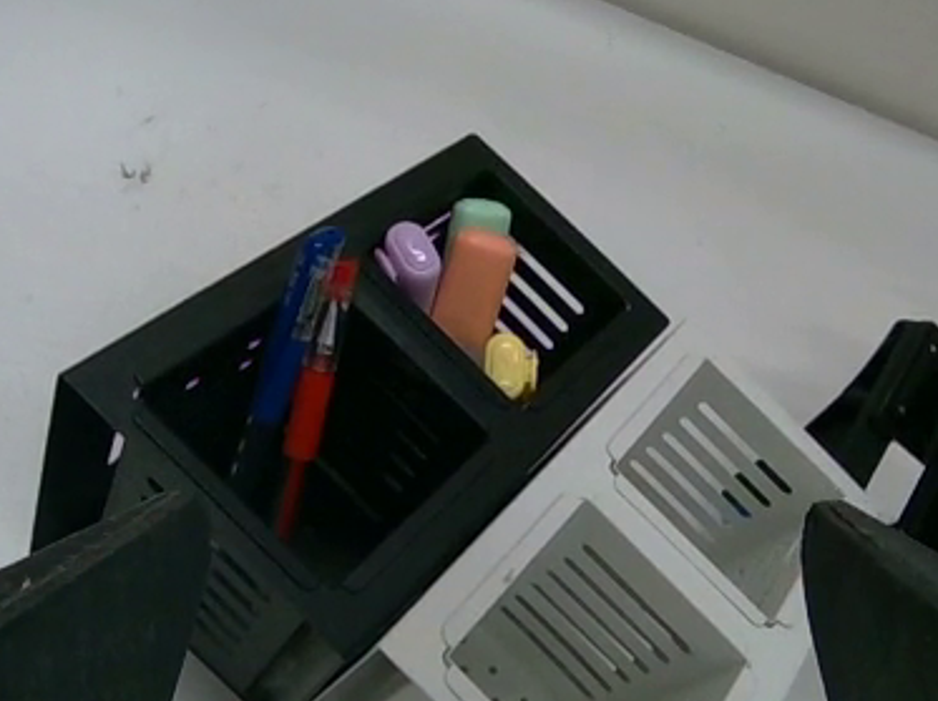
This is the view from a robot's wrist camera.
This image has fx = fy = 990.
Moving the blue pen seen at (285, 347) the greatest distance sideways to touch a side border, which border, left or right, would it touch?
Answer: Right.
Does the left side of the frame lie nearer to the red pen seen at (303, 438) than the right side does?
Answer: Yes.
If this image were displayed normally, would the red pen seen at (303, 438) show up on the left or right half?
Answer: Left.
